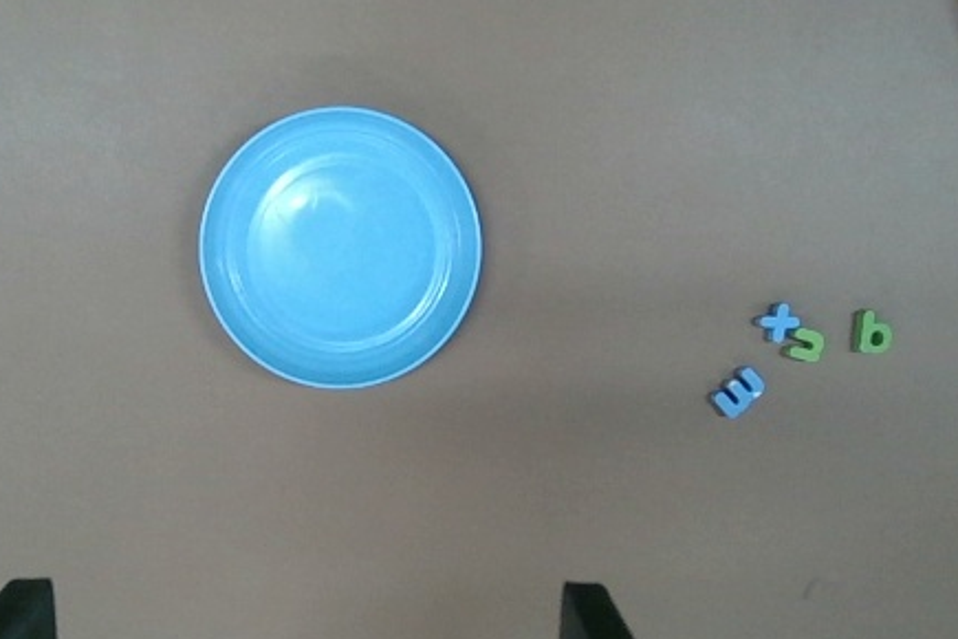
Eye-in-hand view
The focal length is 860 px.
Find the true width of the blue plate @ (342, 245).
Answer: 20.1 cm
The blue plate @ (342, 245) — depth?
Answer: 62.4 cm
